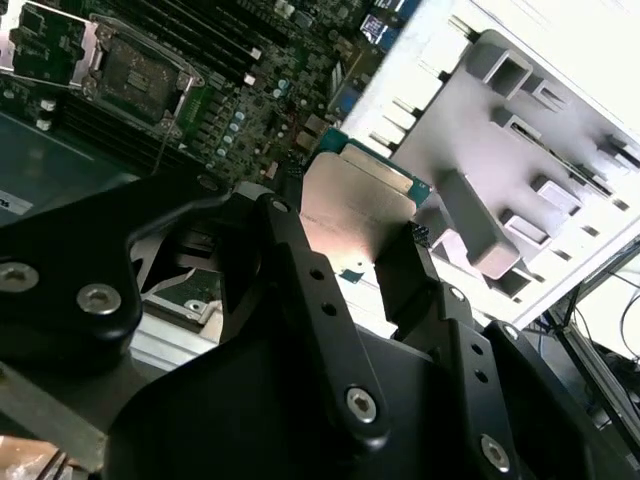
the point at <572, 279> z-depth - 19.2 in.
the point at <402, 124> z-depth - 15.4 in.
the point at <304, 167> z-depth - 5.5 in.
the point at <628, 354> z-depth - 61.9 in.
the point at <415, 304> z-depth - 5.0 in.
